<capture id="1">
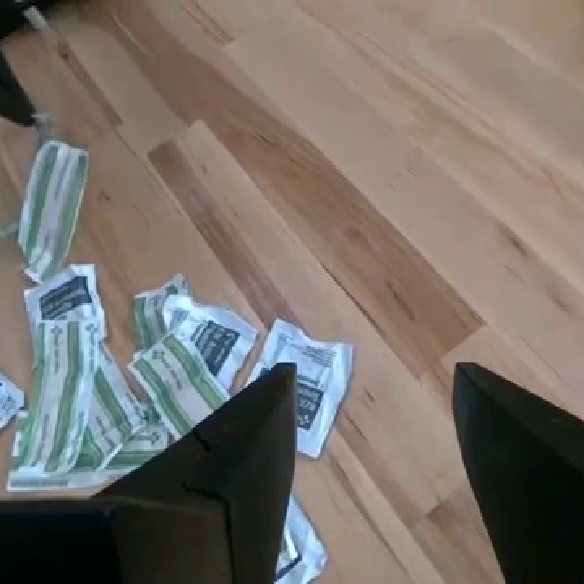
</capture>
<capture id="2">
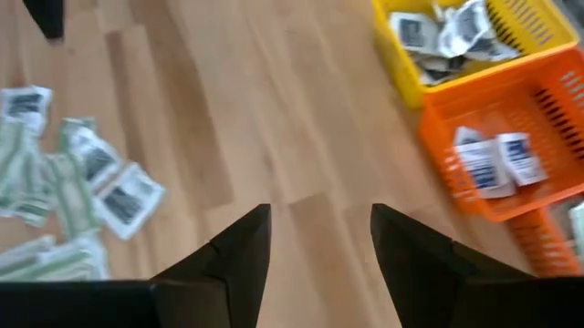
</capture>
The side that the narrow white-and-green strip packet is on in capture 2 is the left.
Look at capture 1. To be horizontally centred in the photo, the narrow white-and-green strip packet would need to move right.
